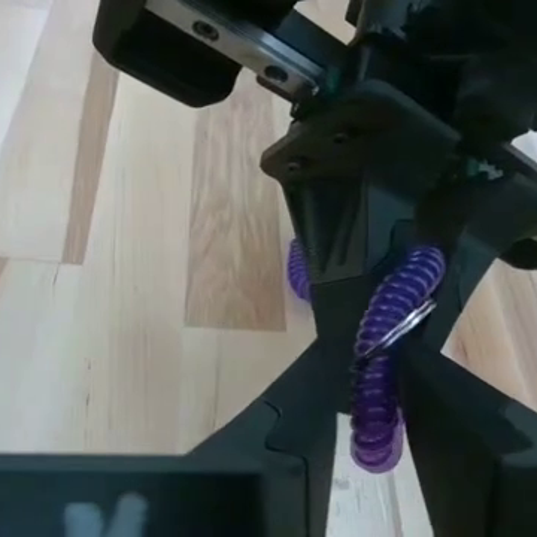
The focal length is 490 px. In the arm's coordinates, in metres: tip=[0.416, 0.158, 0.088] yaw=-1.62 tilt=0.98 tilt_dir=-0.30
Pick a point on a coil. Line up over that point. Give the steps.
Coil: at (382, 355)
Spot straight below the gripper: (259, 454)
Gap right in the picture ≈ 0.003 m
Gap up in the picture ≈ -0.001 m
Picture right, in the arm's axes = (cos(yaw), sin(yaw)) = (cos(-1.62), sin(-1.62)) = (-0.049, -0.999)
Picture up, in the arm's axes = (-sin(yaw), cos(yaw)) = (0.999, -0.049)
Move = gap right × picture right + gap up × picture up = 0.003 × (-0.049, -0.999) + (-0.001) × (0.999, -0.049) = (-0.001, -0.003) m
Target = tip + move = (0.416, 0.158) + (-0.001, -0.003) = (0.415, 0.155) m
Distance to move = √((-0.001)² + (-0.003)²) = 0.003 m
Lined up already (within 0.02 m)? 0.003 < 0.02, so yes
